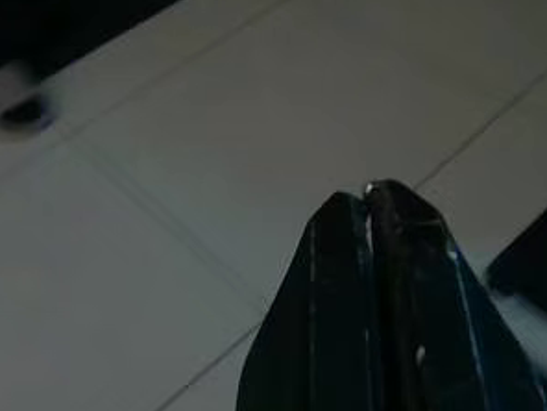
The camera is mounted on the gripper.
Prompt: From where this photo was taken, how far away is the spot at pixel (507,402)? Use inches. Number only.
Response: 3

Prompt: From the camera, how far is the spot at pixel (296,397)? Use inches. Number only.
Response: 3

Prompt: Please tell me the depth of the spot at pixel (305,249) as seen from the camera. Use inches. Number only.
Response: 3

Prompt: is the spot at pixel (424,408) more distant from the lens than the spot at pixel (52,113)
Response: nope

Prompt: The spot at pixel (464,291) closer than 1 in to the lens?
Response: nope

Prompt: How far away from the viewer does the spot at pixel (344,282) sit? Use inches. Number only.
Response: 3

Prompt: Estimate the real-world distance between the spot at pixel (507,402) and the spot at pixel (305,249). Use inches. Number only.
Response: 1

